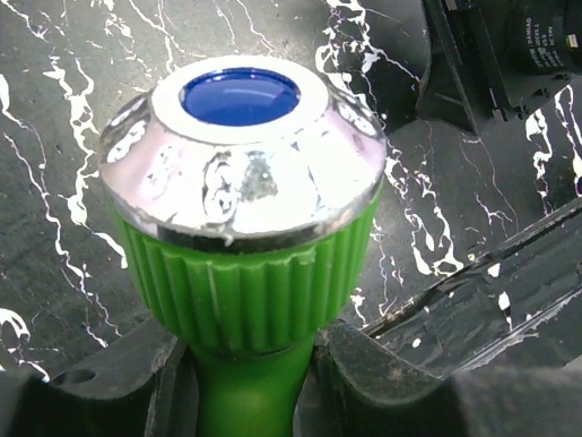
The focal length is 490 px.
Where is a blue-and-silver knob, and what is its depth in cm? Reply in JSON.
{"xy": [242, 99], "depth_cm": 6.9}
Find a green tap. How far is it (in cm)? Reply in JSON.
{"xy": [242, 284], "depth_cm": 6.8}
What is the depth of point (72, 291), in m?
0.344
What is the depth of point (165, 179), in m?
0.065
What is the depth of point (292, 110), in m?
0.067
